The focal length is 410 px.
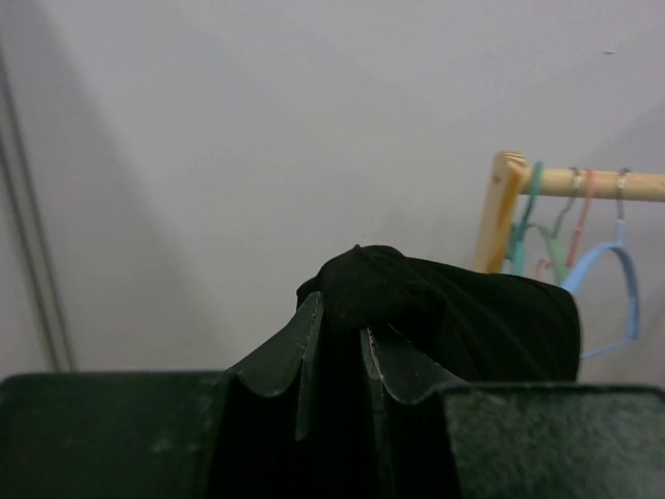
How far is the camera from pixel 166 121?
1.789 feet

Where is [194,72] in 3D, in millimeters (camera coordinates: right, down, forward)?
(-187, -232, 526)

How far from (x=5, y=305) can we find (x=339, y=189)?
48.7 centimetres

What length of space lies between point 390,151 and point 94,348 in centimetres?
57.4

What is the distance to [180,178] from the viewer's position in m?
0.57

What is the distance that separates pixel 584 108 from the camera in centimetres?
60.0

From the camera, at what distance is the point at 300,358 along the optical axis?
3.37 inches

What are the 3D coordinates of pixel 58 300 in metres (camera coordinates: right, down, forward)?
(-0.435, 0.079, 0.625)

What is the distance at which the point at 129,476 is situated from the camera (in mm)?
30

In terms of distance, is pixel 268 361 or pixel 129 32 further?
pixel 129 32

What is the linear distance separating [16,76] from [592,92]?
2.579 feet

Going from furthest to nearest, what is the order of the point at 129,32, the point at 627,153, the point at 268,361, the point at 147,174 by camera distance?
the point at 627,153 → the point at 147,174 → the point at 129,32 → the point at 268,361

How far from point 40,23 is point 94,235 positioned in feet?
0.90

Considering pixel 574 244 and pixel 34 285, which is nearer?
pixel 34 285

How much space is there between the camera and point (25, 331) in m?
0.59

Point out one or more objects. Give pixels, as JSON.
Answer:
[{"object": "plain black cloth trousers", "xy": [447, 313]}]

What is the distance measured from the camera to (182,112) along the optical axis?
0.54 m

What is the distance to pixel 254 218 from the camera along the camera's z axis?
1.994 ft
